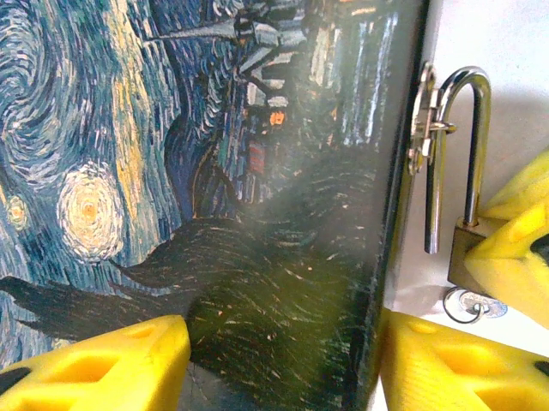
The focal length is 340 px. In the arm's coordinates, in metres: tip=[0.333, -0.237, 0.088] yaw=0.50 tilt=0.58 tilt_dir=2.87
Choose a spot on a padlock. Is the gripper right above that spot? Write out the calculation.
Padlock: pixel (470, 244)
Spot straight below the gripper: (280, 330)
Error right in the picture ≈ 0.049 m
Error up in the picture ≈ 0.019 m
Picture right, in the arm's axes = (cos(yaw), sin(yaw)) = (cos(0.50), sin(0.50)) = (0.878, 0.479)
Picture up, in the arm's axes = (-sin(yaw), cos(yaw)) = (-0.479, 0.878)
Move = error right · picture right + error up · picture up = 0.049 · (0.878, 0.479) + 0.019 · (-0.479, 0.878) = (0.034, 0.040) m
New position = tip + move = (0.333, -0.237) + (0.034, 0.040) = (0.367, -0.197) m
Distance to move = √(0.034² + 0.040²) = 0.052 m
Lined up (within 0.02 m)? 0.052 ≥ 0.02, so no
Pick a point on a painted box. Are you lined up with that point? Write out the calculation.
Painted box: pixel (214, 171)
Spot straight below the gripper: (280, 330)
Error right in the picture ≈ -0.009 m
Error up in the picture ≈ 0.044 m
Picture right, in the arm's axes = (cos(yaw), sin(yaw)) = (cos(0.50), sin(0.50)) = (0.878, 0.479)
Picture up, in the arm's axes = (-sin(yaw), cos(yaw)) = (-0.479, 0.878)
Move = error right · picture right + error up · picture up = -0.009 · (0.878, 0.479) + 0.044 · (-0.479, 0.878) = (-0.029, 0.034) m
New position = tip + move = (0.333, -0.237) + (-0.029, 0.034) = (0.304, -0.203) m
Distance to move = √((-0.029)² + 0.034²) = 0.045 m
Lined up (within 0.02 m)? 0.045 ≥ 0.02, so no
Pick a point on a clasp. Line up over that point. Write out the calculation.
Clasp: pixel (422, 128)
Spot straight below the gripper: (280, 330)
Error right in the picture ≈ 0.036 m
Error up in the picture ≈ 0.051 m
Picture right, in the arm's axes = (cos(yaw), sin(yaw)) = (cos(0.50), sin(0.50)) = (0.878, 0.479)
Picture up, in the arm's axes = (-sin(yaw), cos(yaw)) = (-0.479, 0.878)
Move = error right · picture right + error up · picture up = 0.036 · (0.878, 0.479) + 0.051 · (-0.479, 0.878) = (0.007, 0.062) m
New position = tip + move = (0.333, -0.237) + (0.007, 0.062) = (0.340, -0.175) m
Distance to move = √(0.007² + 0.062²) = 0.062 m
Already lined up (within 0.02 m)? 0.062 ≥ 0.02, so no
